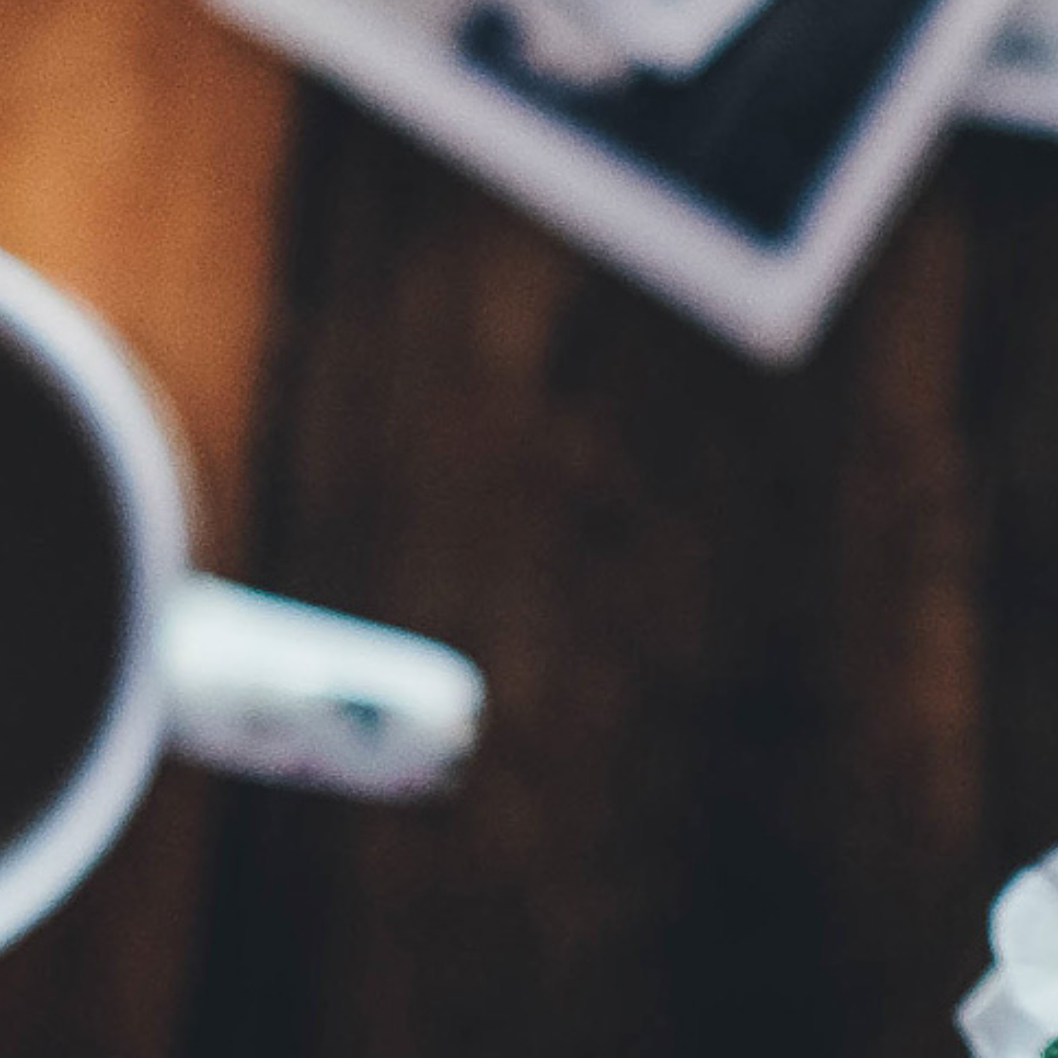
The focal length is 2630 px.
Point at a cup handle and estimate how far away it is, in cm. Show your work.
Pixel: (314, 693)
Opposite edges: (163, 653), (474, 739)
Size in the image = √((474 - 163)² + (739 - 653)²) = 323 px
Real size ≈ 3.2 cm
Depth = focal length · real size / size in the image = 2630 · 3.2 / 323 = 26.1 cm
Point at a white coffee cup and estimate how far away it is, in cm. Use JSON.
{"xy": [154, 693], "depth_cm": 25.5}
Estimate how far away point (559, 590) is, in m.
0.324
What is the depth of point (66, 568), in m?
0.287
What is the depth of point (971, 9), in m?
0.323
